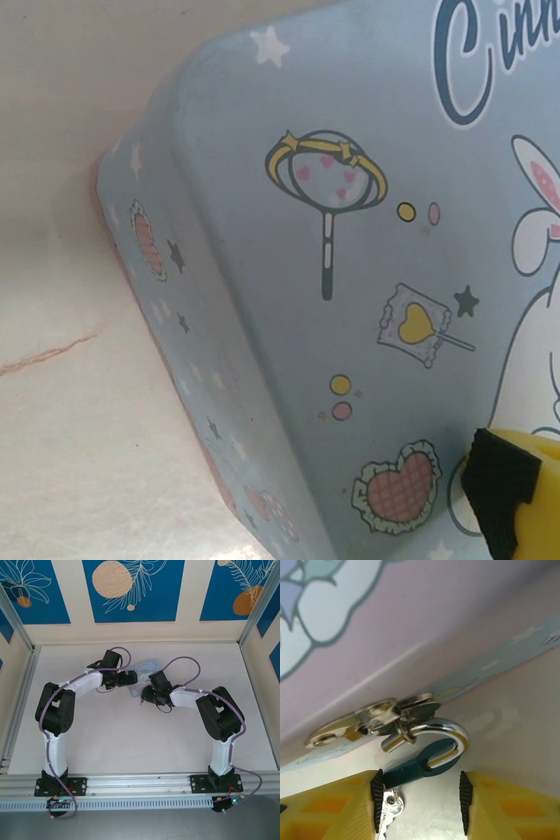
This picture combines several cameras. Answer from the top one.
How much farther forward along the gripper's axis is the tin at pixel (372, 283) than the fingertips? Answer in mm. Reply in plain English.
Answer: Along the gripper's pointing direction, the tin at pixel (372, 283) lies ahead of the fingertips by 8 mm.
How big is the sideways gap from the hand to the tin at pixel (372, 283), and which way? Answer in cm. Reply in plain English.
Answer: In the left-right direction, the tin at pixel (372, 283) is displaced from the claw by 2.7 cm right.
